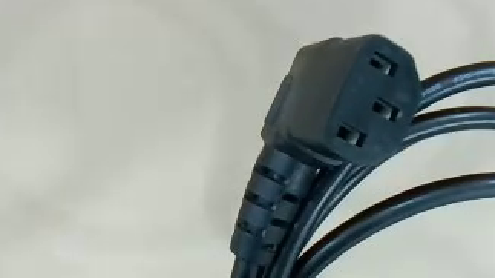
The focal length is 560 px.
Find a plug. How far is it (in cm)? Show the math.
Pixel: (345, 102)
Opposite edges: (318, 167), (374, 36)
Size in pixels = sqrt((374 - 318)**2 + (167 - 36)**2) = 142 px
Real size ~ 3.0 cm
Distance = focal length * real size / size in pixels = 560 * 3.0 / 142 = 11.8 cm
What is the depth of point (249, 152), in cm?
27.2
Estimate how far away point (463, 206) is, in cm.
30.1
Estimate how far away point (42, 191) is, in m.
0.262
